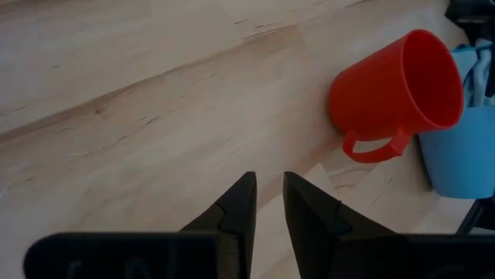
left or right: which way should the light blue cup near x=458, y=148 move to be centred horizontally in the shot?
left
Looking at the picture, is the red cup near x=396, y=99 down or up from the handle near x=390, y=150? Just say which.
up
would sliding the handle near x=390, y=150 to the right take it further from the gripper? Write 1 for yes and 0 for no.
1
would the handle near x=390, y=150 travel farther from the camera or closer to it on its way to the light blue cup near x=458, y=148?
farther
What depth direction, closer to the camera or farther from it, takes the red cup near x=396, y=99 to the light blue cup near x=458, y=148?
farther
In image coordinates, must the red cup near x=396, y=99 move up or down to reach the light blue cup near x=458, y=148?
down
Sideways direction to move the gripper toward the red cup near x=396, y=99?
right
